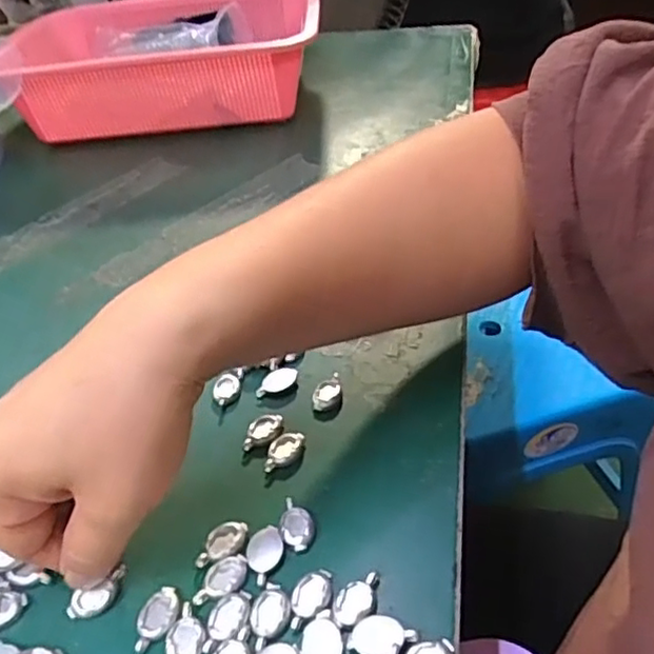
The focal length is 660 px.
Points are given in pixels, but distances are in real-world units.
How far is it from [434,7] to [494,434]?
0.947 m

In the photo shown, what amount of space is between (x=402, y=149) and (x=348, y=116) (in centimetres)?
34.2

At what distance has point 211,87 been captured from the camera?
554 mm

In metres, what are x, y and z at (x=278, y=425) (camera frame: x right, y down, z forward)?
(-0.023, 0.046, 0.310)

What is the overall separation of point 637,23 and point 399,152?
0.127 m

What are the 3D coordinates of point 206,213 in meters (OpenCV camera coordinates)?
(-0.089, -0.084, 0.483)

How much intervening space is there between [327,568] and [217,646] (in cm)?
4.7

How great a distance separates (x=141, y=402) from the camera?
0.214 meters

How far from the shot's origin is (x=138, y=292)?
0.231 metres

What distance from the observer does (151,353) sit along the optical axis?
0.216m

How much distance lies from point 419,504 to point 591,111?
6.91 inches

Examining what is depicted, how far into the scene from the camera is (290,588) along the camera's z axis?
0.249 m

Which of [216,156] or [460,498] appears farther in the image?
[216,156]

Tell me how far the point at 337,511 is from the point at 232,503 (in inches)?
1.79

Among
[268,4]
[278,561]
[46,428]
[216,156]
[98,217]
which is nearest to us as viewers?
[46,428]

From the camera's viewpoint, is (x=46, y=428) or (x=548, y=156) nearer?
(x=46, y=428)

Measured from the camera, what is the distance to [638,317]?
260 millimetres

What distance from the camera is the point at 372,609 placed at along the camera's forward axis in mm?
239

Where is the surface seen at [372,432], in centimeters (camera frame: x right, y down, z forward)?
(2.1, 4.9, 30.8)

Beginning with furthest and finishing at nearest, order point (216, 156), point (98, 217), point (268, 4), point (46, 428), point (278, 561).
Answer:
point (268, 4)
point (216, 156)
point (98, 217)
point (278, 561)
point (46, 428)

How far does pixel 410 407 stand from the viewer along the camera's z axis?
317 mm

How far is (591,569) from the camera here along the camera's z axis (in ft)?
1.942

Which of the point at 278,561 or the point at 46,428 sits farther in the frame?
the point at 278,561
